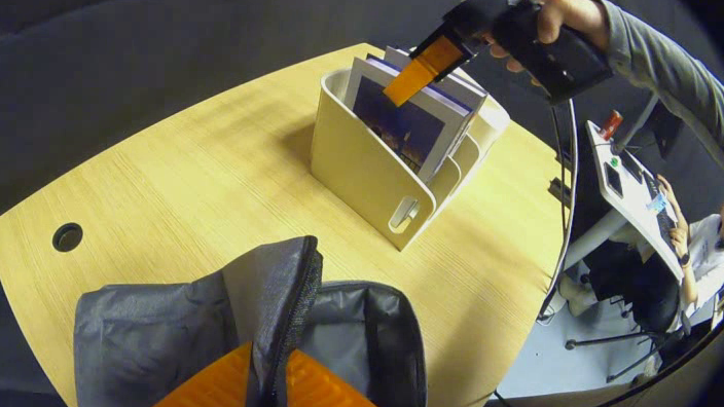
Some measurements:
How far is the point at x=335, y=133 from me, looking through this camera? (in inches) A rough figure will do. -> 18 in
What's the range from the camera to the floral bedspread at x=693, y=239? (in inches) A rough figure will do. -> not in view
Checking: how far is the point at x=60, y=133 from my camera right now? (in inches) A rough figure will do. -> 14 in
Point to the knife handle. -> not in frame
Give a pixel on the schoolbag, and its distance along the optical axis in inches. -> x=180, y=323, 12 in
